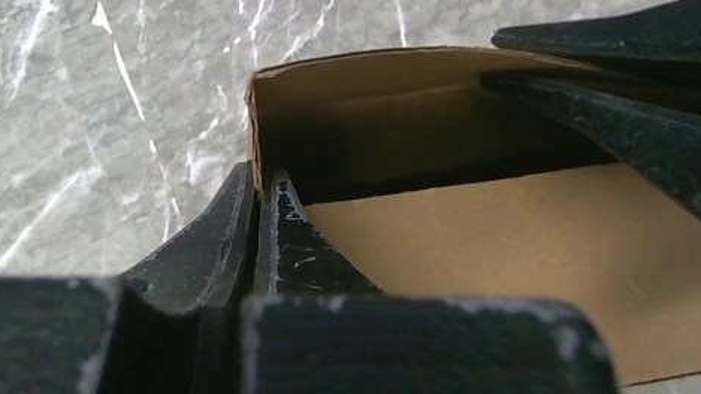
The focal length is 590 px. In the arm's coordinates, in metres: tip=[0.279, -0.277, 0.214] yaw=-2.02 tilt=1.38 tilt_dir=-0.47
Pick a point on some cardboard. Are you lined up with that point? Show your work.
Cardboard: pixel (677, 300)
Where the gripper would land if lowered vertically: (240, 314)
Gap right in the picture ≈ 0.122 m
Gap up in the picture ≈ -0.023 m (as if seen from straight overhead; perspective puts the point's pixel above the landing spot)
Picture right, in the arm's axes = (cos(yaw), sin(yaw)) = (cos(-2.02), sin(-2.02)) = (-0.434, -0.901)
Picture up, in the arm's axes = (-sin(yaw), cos(yaw)) = (0.901, -0.434)
Move = gap right × picture right + gap up × picture up = 0.122 × (-0.434, -0.901) + (-0.023) × (0.901, -0.434) = (-0.074, -0.100) m
Goal = tip + move = (0.279, -0.277) + (-0.074, -0.100) = (0.205, -0.377) m
Distance to move = √((-0.074)² + (-0.100)²) = 0.124 m
Lined up (within 0.02 m)? 0.124 ≥ 0.02, so no
